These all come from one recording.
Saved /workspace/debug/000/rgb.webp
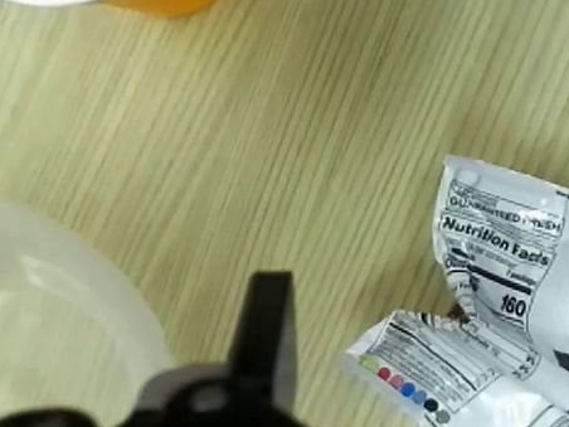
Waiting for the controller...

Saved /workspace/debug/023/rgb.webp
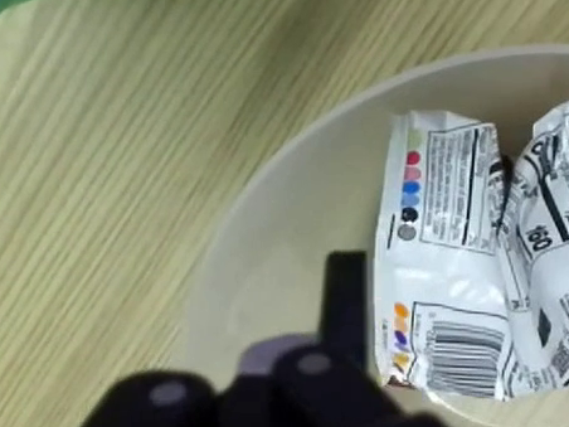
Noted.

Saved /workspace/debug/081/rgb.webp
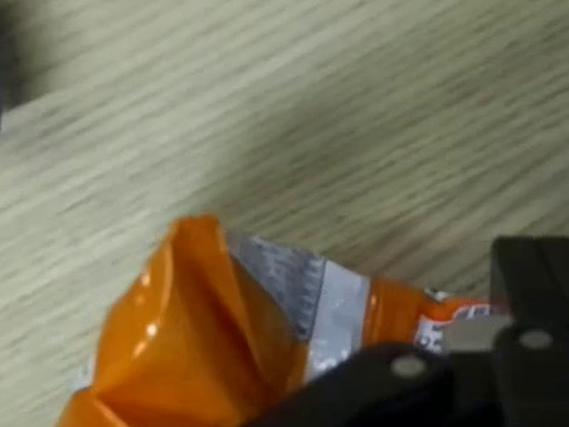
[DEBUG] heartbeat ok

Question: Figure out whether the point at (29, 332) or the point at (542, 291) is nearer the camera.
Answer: The point at (542, 291) is nearer the lens.

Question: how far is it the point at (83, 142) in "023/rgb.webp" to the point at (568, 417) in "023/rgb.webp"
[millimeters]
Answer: roughly 204 millimetres

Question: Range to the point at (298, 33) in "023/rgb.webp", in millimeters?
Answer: Approximately 315 millimetres.

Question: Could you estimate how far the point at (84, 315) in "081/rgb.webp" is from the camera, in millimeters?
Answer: It's 209 millimetres away.

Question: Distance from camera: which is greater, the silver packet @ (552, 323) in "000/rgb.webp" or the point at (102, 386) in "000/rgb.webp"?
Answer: The point at (102, 386) in "000/rgb.webp" is farther.

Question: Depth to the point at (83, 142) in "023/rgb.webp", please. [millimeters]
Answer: It's about 344 millimetres away.

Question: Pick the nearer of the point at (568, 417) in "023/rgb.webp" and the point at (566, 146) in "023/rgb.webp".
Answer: Pretty sure it's the point at (566, 146) in "023/rgb.webp".

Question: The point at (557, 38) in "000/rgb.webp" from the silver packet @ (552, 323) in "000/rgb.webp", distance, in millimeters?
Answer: I'd say 115 millimetres.

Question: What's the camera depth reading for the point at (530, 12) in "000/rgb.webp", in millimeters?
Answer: About 367 millimetres from the camera.

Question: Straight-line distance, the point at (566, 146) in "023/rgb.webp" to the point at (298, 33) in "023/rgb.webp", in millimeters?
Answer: Somewhere around 107 millimetres.

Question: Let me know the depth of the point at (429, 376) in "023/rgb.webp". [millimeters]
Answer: Roughly 316 millimetres.

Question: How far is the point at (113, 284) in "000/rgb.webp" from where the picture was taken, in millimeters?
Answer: The point at (113, 284) in "000/rgb.webp" sits about 343 millimetres away.

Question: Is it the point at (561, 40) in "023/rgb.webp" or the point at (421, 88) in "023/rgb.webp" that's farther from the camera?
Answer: The point at (561, 40) in "023/rgb.webp" is further away.

